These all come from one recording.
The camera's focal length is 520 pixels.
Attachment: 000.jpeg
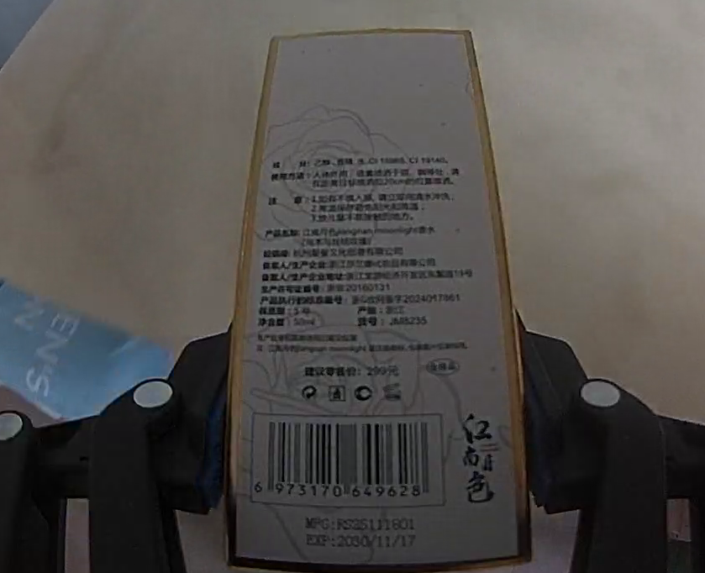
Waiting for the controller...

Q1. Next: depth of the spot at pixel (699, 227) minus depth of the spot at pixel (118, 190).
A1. About -7.7 cm.

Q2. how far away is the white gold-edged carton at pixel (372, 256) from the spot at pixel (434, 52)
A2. About 5.1 cm.

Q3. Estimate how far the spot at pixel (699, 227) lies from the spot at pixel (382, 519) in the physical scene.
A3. About 24.3 cm.

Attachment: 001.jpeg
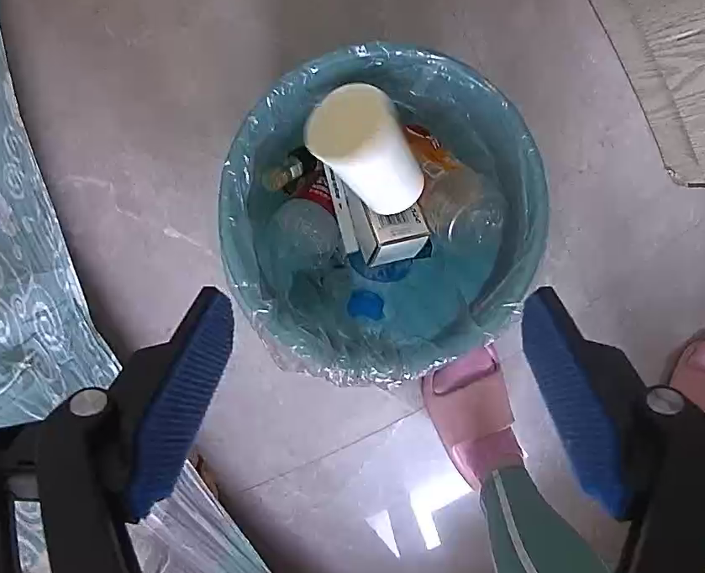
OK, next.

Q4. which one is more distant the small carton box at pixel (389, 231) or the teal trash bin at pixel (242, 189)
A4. The small carton box.

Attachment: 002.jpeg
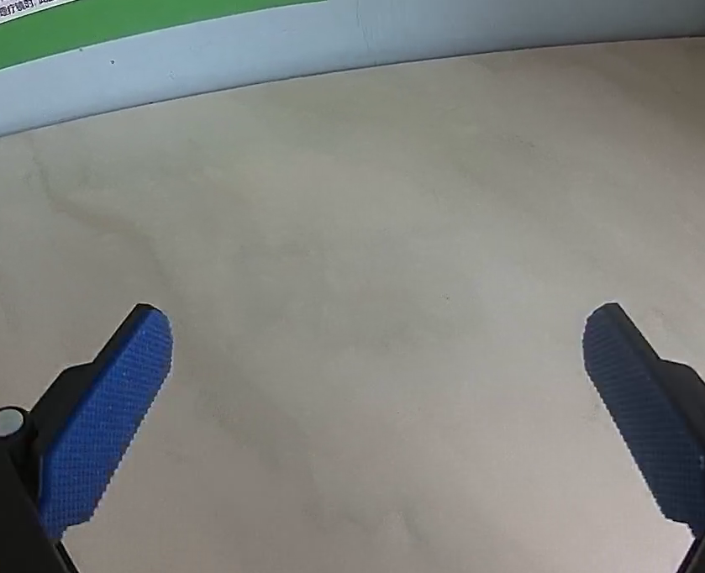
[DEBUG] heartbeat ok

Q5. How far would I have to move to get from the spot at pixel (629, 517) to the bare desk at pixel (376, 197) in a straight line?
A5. About 32.5 cm.

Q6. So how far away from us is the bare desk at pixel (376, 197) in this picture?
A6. About 44.1 cm.

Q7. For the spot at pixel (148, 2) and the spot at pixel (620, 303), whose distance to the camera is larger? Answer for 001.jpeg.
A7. The spot at pixel (620, 303).

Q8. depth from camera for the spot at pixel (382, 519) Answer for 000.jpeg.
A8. About 7.6 cm.

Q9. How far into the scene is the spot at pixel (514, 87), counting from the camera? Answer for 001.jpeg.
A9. About 61.9 cm.

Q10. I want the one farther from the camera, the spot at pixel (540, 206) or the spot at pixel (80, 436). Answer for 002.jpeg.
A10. The spot at pixel (540, 206).

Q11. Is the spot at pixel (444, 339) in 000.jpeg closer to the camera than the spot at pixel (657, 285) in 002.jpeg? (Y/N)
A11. Y.

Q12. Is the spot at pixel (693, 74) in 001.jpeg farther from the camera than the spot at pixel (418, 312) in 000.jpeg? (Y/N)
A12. Y.

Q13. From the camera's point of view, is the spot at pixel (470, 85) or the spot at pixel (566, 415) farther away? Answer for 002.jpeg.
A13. The spot at pixel (470, 85).

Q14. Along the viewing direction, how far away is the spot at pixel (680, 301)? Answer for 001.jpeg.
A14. About 71.1 cm.

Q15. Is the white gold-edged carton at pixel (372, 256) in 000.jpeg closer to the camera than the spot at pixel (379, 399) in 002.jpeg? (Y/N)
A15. Y.

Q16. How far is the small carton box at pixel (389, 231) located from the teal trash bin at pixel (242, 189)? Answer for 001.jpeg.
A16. About 15.0 cm.

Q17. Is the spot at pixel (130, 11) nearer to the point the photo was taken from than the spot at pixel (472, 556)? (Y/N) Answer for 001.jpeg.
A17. Y.

